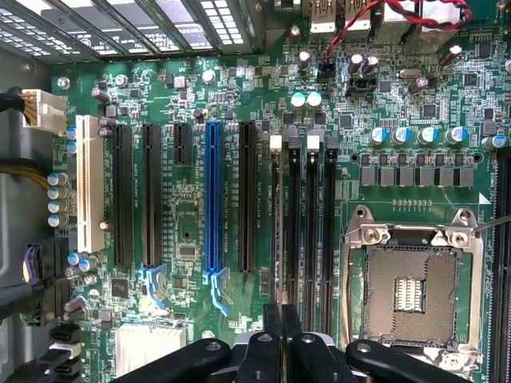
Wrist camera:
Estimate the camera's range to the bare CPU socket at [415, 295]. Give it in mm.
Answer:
182 millimetres
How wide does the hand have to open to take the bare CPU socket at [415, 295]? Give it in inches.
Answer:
1.9 inches
